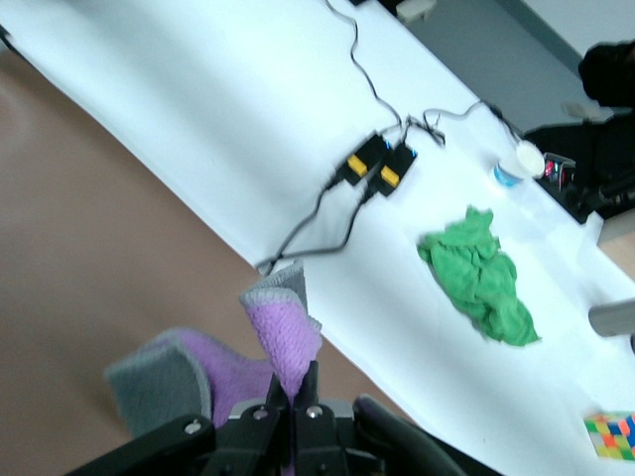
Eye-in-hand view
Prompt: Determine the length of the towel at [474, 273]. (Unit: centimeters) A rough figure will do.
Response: About 20 centimeters, I think.

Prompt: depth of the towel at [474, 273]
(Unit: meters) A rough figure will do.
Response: Depth: 0.60 meters.

